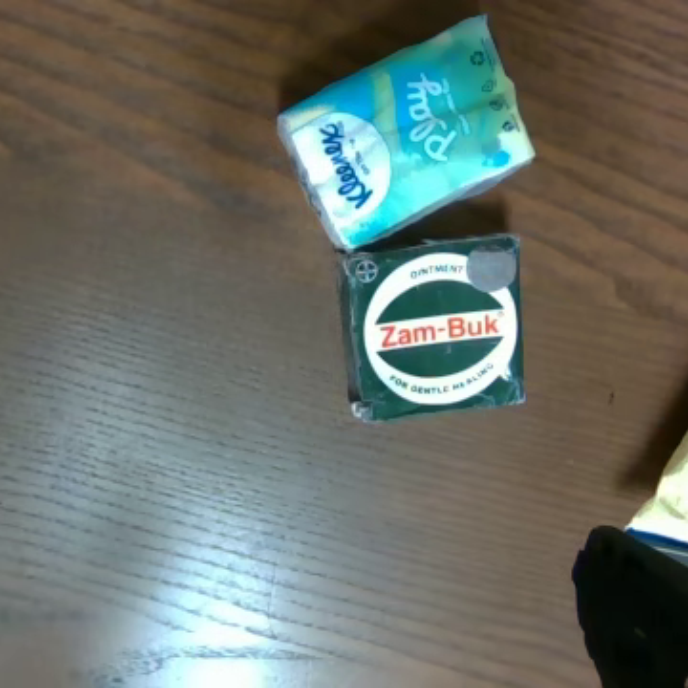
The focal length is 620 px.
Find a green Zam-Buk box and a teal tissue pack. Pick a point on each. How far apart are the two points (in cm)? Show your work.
Green Zam-Buk box: pixel (430, 306), depth ≈ 22.3 cm
Teal tissue pack: pixel (406, 136), depth ≈ 20.2 cm
Difference in the image plane ≈ 5.6 cm
Depth difference = 22.3 − 20.2 = 2.1 cm
Total distance = √(difference in the image plane² + depth difference²) = √(5.6² + 2.1²) = 6.0 cm
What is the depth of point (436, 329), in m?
0.224
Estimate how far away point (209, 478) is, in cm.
25.8
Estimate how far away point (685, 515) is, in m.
0.256
